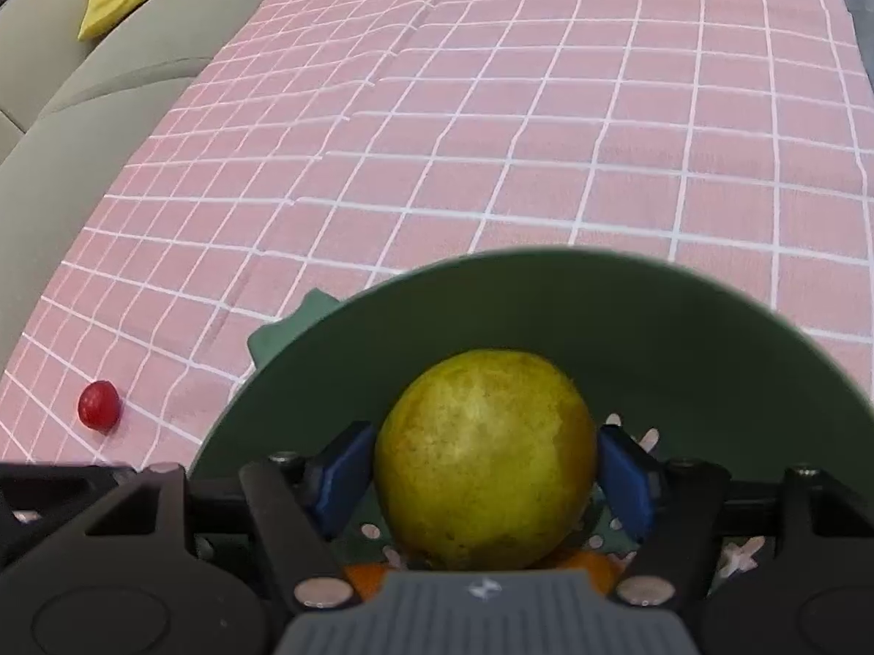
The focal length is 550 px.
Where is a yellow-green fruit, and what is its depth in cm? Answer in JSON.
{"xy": [487, 446], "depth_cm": 11.2}
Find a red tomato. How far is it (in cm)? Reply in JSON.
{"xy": [101, 407], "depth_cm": 26.3}
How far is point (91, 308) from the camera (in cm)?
34.6
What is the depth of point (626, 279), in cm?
14.3
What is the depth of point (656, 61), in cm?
31.1
